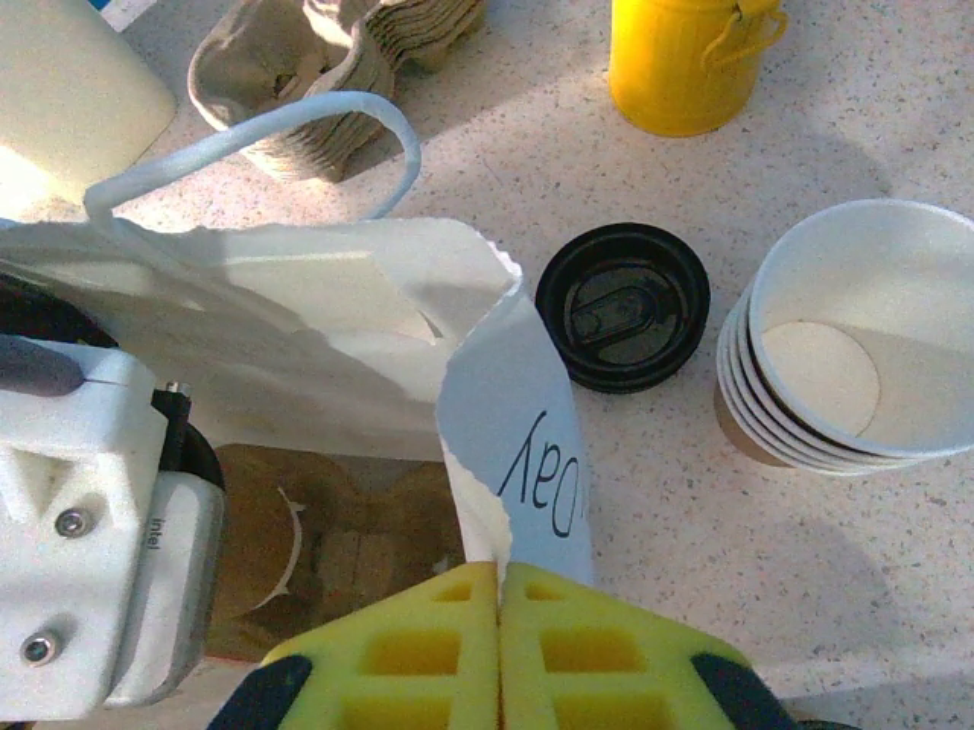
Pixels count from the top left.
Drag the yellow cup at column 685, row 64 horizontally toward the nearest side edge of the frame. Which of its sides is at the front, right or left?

right

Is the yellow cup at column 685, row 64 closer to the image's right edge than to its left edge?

yes

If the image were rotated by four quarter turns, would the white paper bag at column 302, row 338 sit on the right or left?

left

